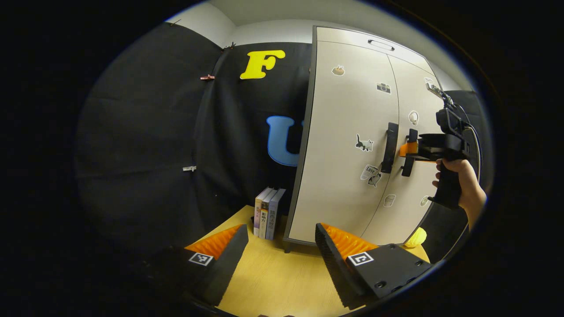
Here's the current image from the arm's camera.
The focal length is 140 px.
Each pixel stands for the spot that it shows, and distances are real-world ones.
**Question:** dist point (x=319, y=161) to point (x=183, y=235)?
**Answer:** 44.9 in

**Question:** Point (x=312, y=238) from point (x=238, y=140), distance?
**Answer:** 28.9 in

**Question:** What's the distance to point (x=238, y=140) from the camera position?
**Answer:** 33.6 in

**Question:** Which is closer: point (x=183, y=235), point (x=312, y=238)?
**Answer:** point (x=312, y=238)

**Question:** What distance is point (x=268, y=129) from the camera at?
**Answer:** 31.4 in

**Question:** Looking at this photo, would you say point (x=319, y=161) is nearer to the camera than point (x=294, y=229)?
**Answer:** yes

